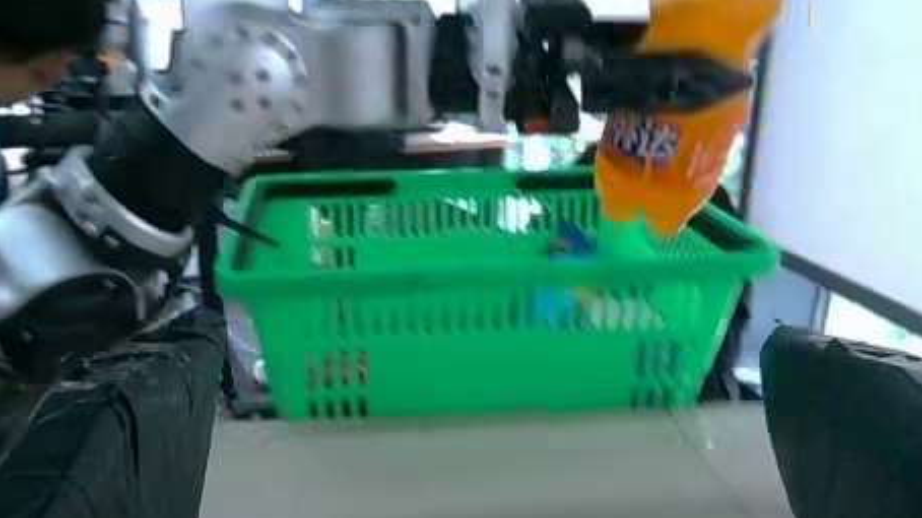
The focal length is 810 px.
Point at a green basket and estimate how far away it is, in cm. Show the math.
Pixel: (480, 299)
Edges: (226, 297), (750, 284)
Apparent size = sqrt((750 - 226)^2 + (297 - 284)^2) = 524 px
Real size: about 37.6 cm
Depth = focal length * real size / apparent size = 810 * 37.6 / 524 = 58.1 cm
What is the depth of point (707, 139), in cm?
36.6
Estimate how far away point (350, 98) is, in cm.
37.1
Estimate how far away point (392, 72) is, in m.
0.371
